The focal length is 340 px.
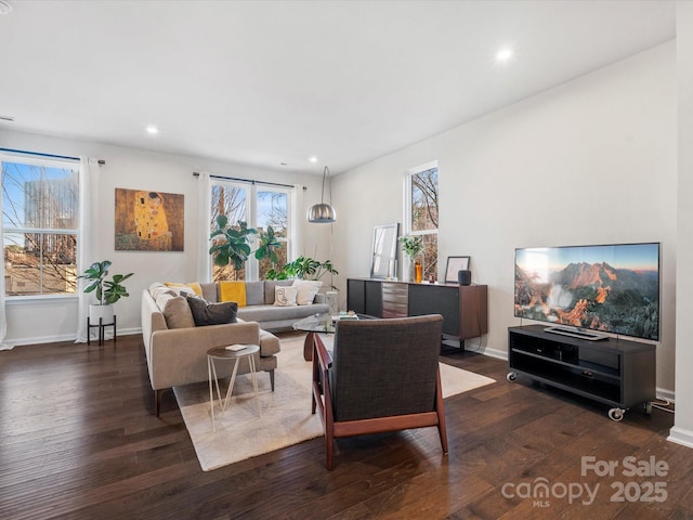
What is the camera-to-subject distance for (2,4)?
95.1 inches

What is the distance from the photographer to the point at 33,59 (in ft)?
10.1

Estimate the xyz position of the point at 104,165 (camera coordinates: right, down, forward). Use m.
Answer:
(-3.77, -1.48, 5.36)

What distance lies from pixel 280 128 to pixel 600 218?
3871 mm

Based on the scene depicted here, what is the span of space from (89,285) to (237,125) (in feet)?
10.9

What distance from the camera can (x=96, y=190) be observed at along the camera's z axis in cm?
525

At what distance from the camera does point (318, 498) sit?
5.57 feet

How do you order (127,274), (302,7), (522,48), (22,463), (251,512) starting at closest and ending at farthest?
(251,512)
(22,463)
(302,7)
(522,48)
(127,274)

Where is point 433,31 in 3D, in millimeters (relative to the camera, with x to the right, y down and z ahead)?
(691, -1806, 2729)

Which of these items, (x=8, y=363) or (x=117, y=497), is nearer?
(x=117, y=497)

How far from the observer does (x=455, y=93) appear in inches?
147

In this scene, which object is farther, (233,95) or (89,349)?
(89,349)

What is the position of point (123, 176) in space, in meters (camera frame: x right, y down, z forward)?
(-3.56, -1.34, 5.51)

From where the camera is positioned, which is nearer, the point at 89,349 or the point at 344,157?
the point at 89,349

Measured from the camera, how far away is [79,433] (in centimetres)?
235

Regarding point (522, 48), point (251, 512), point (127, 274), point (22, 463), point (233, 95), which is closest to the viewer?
point (251, 512)

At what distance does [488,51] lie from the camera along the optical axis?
117 inches

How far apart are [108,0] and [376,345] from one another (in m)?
2.95

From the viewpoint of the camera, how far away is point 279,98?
12.6ft

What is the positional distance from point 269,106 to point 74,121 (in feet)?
8.83

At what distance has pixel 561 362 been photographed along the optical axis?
2.96 m

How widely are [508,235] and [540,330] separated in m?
1.26

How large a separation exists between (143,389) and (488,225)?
4.13 m
